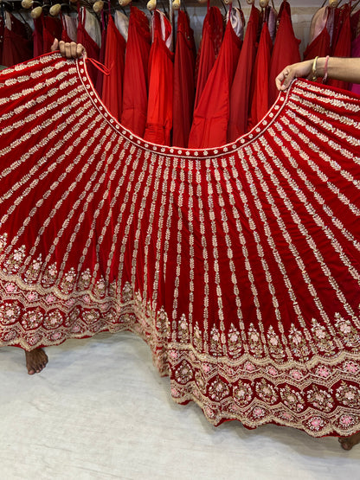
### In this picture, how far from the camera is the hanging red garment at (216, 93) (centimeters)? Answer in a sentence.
The distance from the camera to the hanging red garment at (216, 93) is 180.8 cm.

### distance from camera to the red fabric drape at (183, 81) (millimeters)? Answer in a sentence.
The distance from the camera to the red fabric drape at (183, 81) is 1894 mm.

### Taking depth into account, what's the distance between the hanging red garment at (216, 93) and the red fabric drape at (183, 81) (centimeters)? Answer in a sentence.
The direct distance between the hanging red garment at (216, 93) and the red fabric drape at (183, 81) works out to 19.7 cm.

